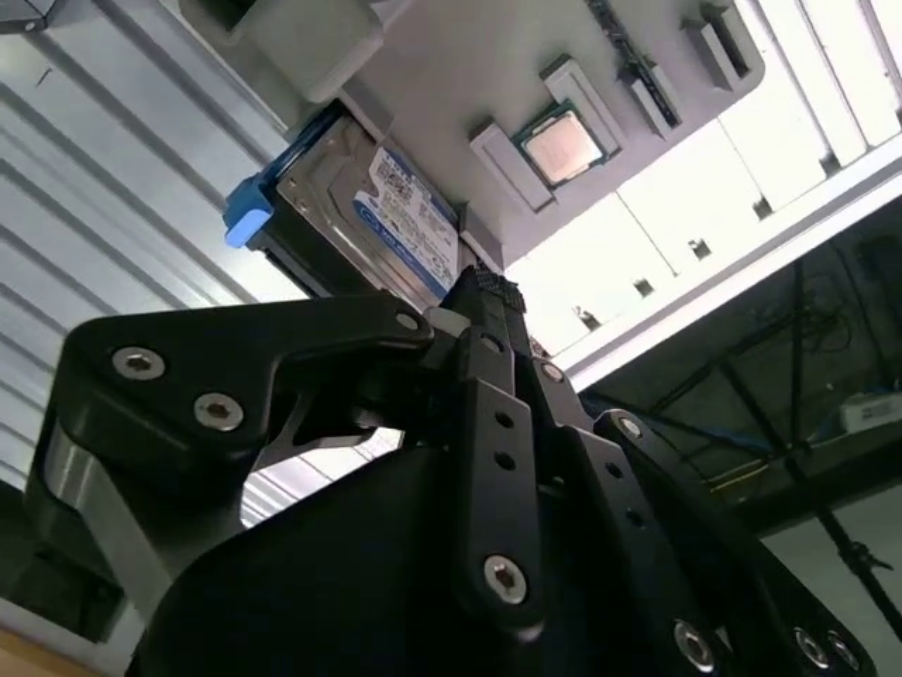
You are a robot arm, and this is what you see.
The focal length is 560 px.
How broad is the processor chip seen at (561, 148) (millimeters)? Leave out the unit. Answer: 31
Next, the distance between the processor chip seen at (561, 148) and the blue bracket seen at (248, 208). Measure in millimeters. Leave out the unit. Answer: 186
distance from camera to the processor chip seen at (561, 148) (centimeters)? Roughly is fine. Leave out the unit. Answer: 29
